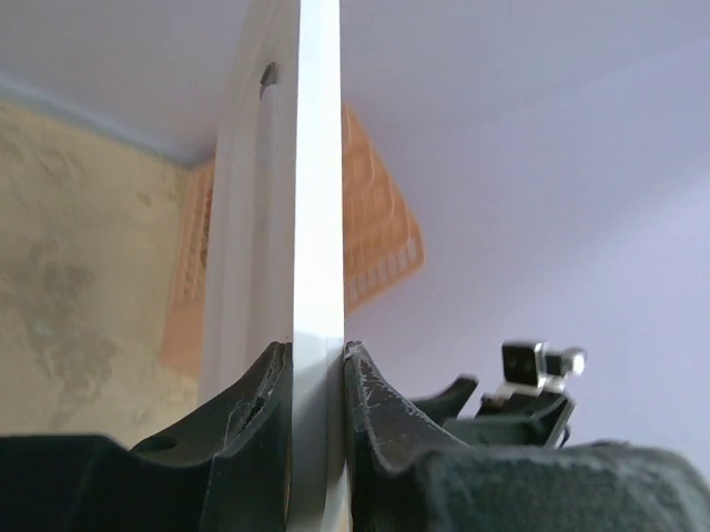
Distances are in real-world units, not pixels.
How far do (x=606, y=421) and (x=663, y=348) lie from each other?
0.15 m

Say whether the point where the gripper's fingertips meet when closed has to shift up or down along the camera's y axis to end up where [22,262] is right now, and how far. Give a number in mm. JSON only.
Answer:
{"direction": "up", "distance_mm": 30}

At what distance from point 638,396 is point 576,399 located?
92mm

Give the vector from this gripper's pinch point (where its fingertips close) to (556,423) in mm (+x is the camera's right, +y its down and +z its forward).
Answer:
(170, 99, 230)

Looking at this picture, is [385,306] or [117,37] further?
[385,306]

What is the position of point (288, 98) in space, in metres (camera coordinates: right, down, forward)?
(-0.021, -0.053, 0.150)

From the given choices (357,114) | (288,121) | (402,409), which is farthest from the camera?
(357,114)

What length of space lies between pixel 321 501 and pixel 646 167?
85.2 cm

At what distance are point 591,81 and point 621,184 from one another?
18.4 centimetres

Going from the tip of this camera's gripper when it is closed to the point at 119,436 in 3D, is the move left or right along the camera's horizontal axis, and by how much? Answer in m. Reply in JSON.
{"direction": "left", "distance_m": 0.239}

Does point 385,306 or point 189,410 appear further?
point 385,306

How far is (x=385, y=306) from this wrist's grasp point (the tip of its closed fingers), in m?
0.79

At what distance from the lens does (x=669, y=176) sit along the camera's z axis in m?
0.77

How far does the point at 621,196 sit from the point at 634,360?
0.27 m

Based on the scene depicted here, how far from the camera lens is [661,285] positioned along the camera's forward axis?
764mm

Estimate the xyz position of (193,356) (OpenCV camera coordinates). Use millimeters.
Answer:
(-194, 109, 567)

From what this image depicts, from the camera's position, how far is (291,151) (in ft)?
0.47

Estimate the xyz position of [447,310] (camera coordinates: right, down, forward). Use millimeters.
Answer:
(171, 83, 888)

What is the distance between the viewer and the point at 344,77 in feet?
2.06

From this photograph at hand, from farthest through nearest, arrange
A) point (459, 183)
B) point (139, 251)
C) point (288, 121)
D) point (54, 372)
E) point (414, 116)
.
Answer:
point (459, 183) > point (414, 116) > point (139, 251) > point (54, 372) > point (288, 121)

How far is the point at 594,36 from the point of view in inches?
26.57

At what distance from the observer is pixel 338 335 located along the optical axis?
130 mm

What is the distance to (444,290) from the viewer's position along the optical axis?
0.89 meters

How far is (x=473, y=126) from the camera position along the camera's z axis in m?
0.88

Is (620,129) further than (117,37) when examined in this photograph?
Yes

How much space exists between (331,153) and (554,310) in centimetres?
77.1

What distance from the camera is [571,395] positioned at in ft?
2.63
